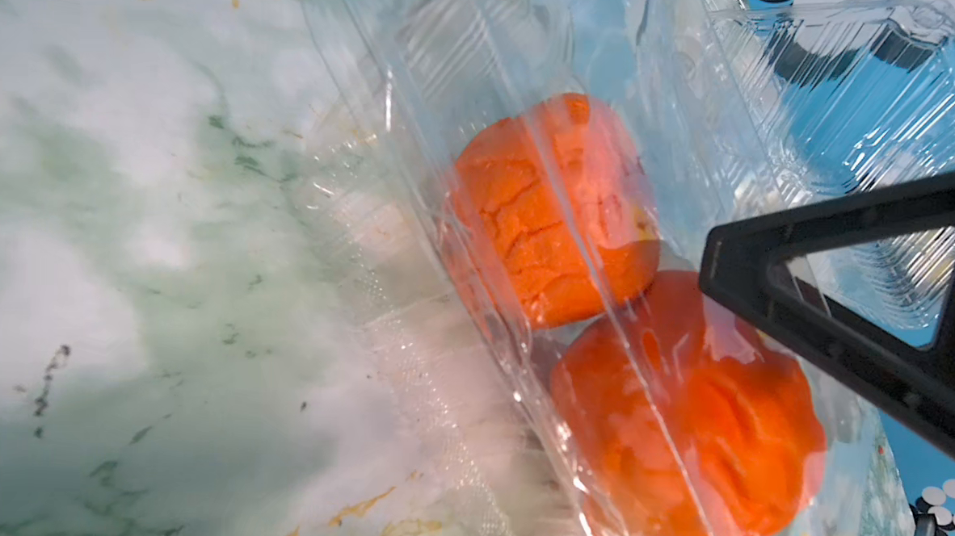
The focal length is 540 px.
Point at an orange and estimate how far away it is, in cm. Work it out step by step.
Location: (503, 196)
Edge pixels: (514, 118), (595, 283)
Size in the image = sqrt((595 - 514)^2 + (283 - 118)^2) = 184 px
Real size: about 4.6 cm
Depth = focal length * real size / size in the image = 540 * 4.6 / 184 = 13.5 cm
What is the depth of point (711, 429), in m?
0.13
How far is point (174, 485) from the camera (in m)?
0.10
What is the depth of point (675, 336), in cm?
13.7
